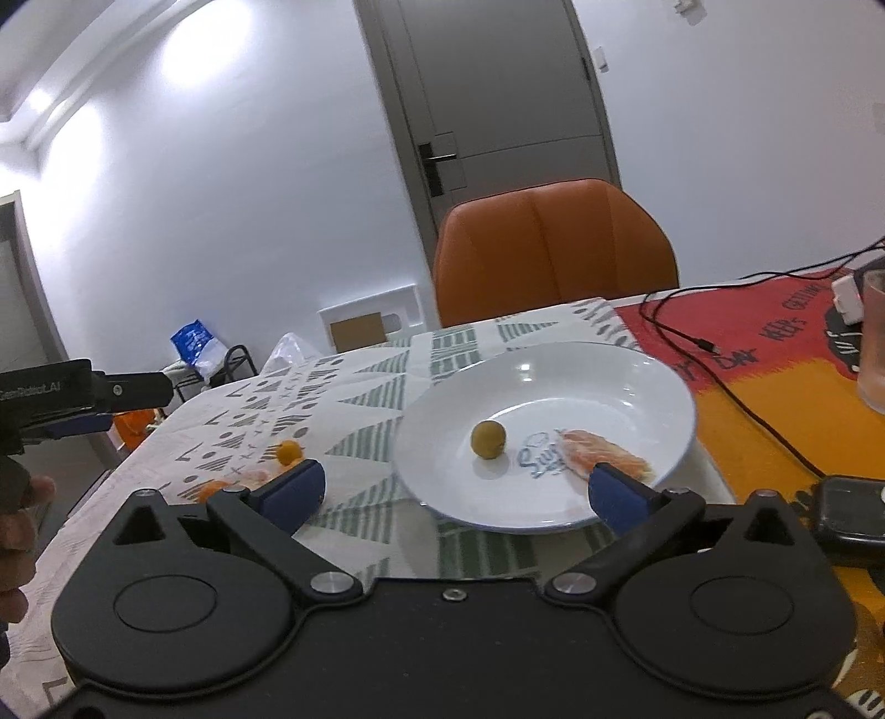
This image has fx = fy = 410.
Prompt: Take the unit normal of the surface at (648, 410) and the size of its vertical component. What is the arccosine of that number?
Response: around 41 degrees

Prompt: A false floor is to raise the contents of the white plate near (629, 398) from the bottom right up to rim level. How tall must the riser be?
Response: around 34 mm

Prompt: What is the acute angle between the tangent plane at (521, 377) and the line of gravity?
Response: around 50 degrees

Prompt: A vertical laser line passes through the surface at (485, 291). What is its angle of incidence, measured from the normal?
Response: around 67 degrees

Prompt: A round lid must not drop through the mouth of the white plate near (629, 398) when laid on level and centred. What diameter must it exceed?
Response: around 193 mm

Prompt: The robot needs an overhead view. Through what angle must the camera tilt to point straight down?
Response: around 66 degrees

